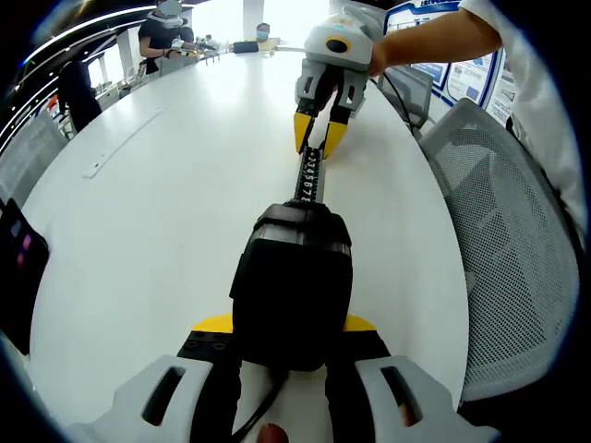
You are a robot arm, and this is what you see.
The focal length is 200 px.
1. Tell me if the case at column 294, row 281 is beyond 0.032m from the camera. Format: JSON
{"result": true}
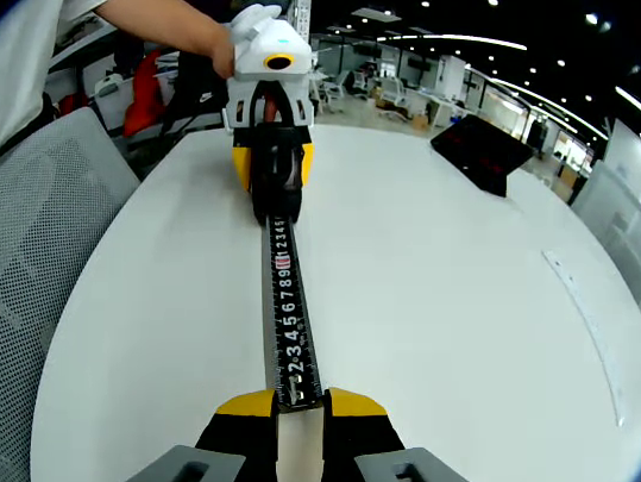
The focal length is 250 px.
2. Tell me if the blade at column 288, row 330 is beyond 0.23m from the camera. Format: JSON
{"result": false}
